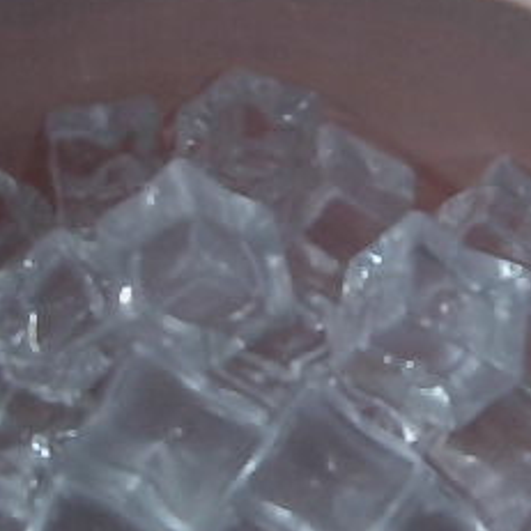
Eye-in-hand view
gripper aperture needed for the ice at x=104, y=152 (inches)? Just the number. 0.7
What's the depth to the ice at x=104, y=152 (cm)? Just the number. 17.2
